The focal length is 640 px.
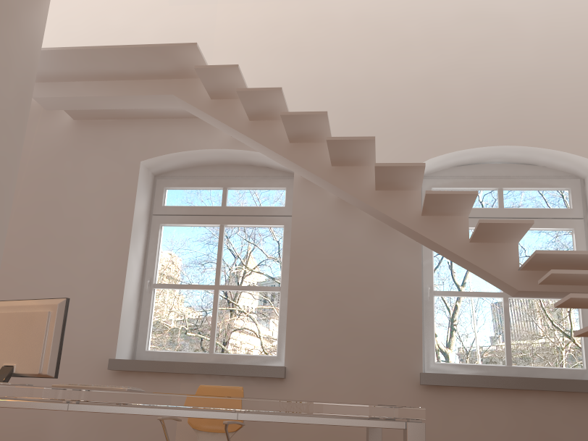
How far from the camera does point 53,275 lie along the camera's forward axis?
5.15 metres

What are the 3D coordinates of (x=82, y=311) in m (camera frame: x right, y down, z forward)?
(-1.66, 0.71, 5.04)

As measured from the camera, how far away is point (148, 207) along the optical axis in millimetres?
5549

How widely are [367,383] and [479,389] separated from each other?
0.77 m

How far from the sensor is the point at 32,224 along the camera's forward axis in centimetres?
531

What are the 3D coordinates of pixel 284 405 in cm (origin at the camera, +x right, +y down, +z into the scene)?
(-4, 76, 265)

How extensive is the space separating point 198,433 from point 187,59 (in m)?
2.53

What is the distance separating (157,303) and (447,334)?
3160mm

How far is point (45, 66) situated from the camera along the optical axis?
4664 millimetres

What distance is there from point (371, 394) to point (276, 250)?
9.29 feet

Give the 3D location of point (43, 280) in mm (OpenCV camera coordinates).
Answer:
(-2022, 484, 5155)

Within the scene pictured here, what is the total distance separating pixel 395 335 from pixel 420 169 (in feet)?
4.52

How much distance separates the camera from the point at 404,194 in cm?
427

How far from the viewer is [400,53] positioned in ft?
17.4

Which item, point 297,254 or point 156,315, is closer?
point 297,254

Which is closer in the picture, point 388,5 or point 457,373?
point 457,373

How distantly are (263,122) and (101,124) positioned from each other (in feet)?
5.66

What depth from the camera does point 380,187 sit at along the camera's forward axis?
4.23 metres

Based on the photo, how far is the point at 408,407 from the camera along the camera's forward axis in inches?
105

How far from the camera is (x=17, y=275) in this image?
5196 mm

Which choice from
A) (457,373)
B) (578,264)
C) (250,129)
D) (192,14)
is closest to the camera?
(578,264)

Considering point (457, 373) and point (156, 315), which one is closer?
point (457, 373)

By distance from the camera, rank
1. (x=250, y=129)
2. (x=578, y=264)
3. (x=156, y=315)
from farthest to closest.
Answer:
(x=156, y=315)
(x=250, y=129)
(x=578, y=264)
